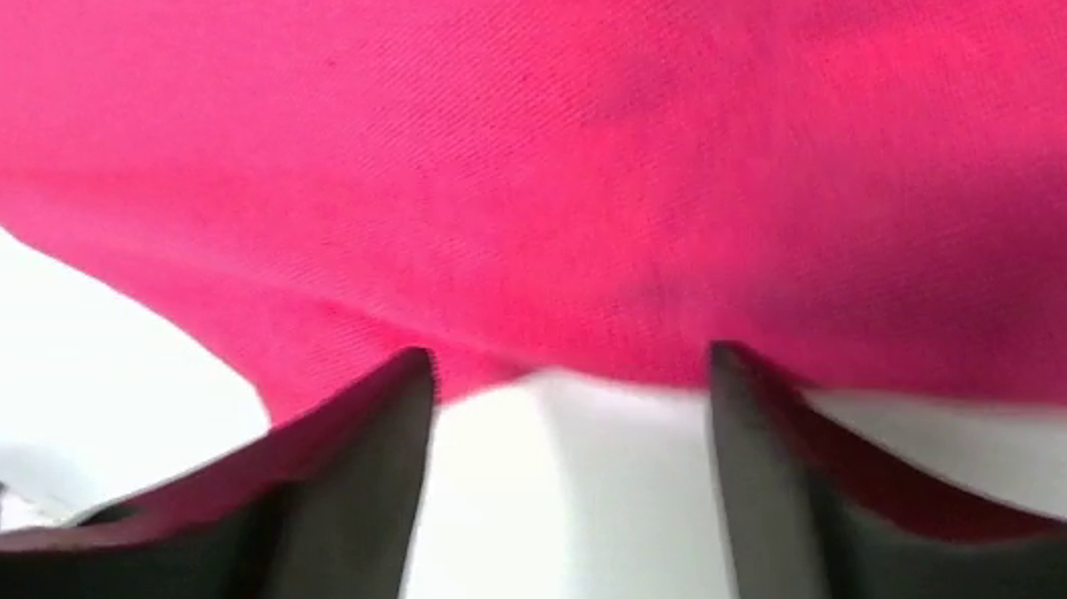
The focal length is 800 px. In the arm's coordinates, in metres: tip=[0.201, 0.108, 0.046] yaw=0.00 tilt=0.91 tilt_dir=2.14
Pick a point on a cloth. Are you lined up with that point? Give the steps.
Cloth: at (322, 175)
Where the gripper would land, going straight down: (626, 339)
Offset right in the picture: about -0.080 m
Offset up in the picture: about 0.033 m
Picture right, in the arm's axes = (cos(yaw), sin(yaw)) = (cos(0.00), sin(0.00)) = (1.000, 0.000)
Picture up, in the arm's axes = (-sin(yaw), cos(yaw)) = (0.000, 1.000)
Move = offset right * picture right + offset up * picture up = -0.080 * (1.000, 0.000) + 0.033 * (0.000, 1.000) = (-0.080, 0.033) m
Target = tip + move = (0.201, 0.108) + (-0.080, 0.033) = (0.121, 0.141) m
Length of the move = sqrt((-0.080)^2 + 0.033^2) = 0.087 m
Lined up (within 0.02 m)? 0.087 >= 0.02, so no
